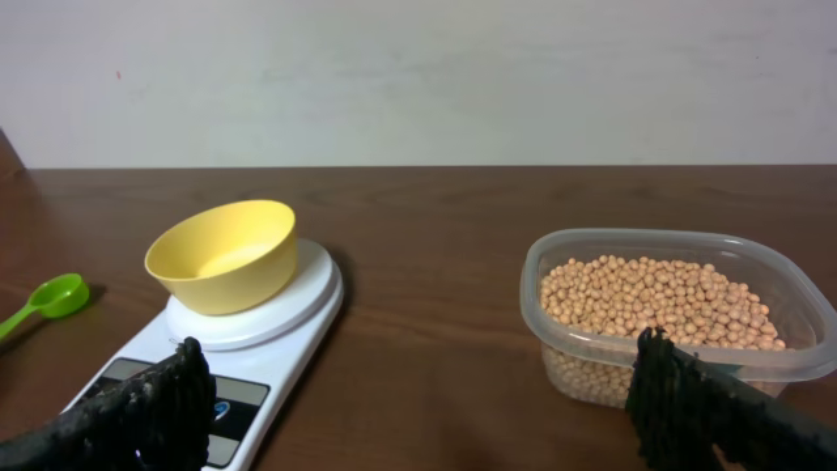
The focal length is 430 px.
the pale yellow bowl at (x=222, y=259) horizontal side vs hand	Left
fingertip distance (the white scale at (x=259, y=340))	24.3 cm
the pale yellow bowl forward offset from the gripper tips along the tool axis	26.4 cm
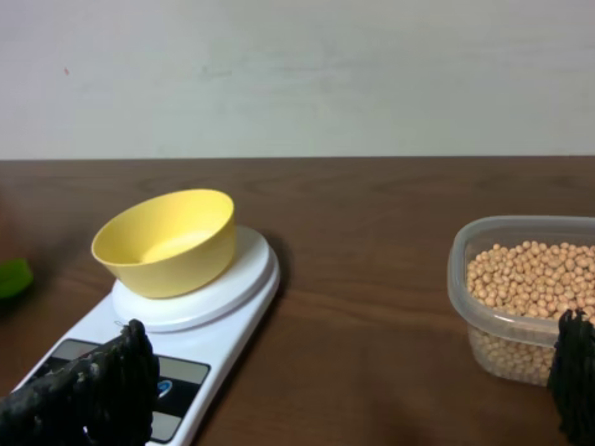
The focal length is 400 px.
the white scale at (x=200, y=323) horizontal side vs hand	Left
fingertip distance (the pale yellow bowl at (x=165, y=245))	33.4 cm
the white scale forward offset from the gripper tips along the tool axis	17.4 cm
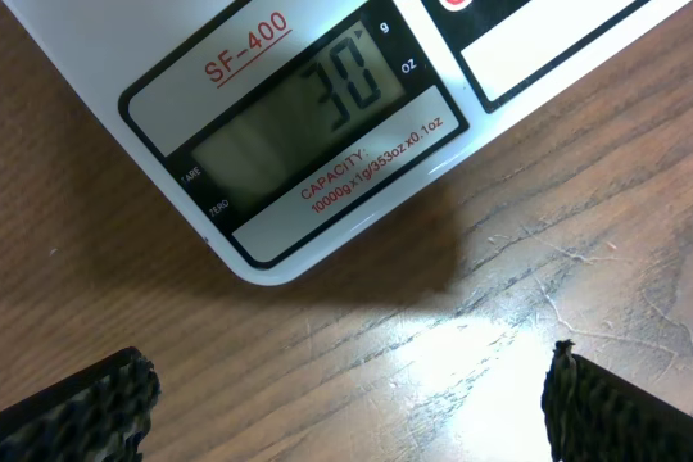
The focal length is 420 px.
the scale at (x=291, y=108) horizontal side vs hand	Left
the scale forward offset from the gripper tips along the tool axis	3.4 cm
